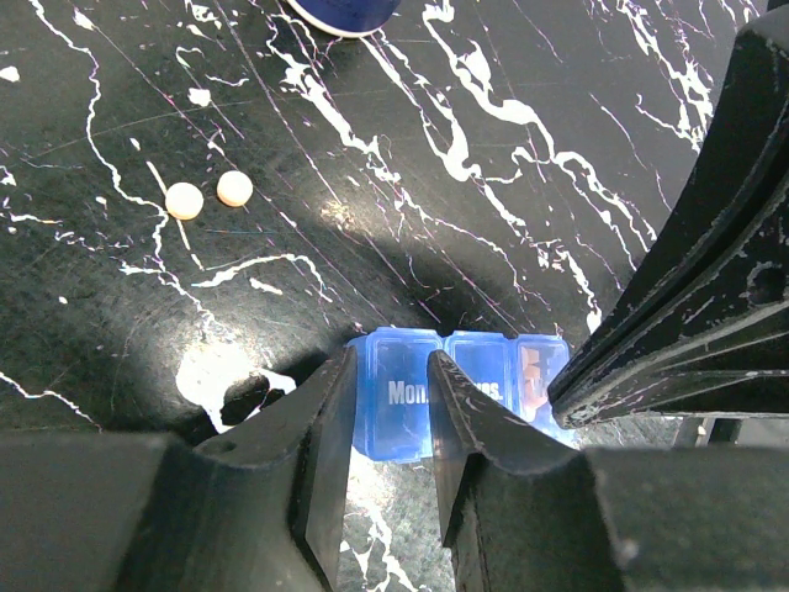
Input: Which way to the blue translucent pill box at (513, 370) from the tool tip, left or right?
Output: right
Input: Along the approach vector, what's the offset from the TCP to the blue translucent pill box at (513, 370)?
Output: about 0.8 cm
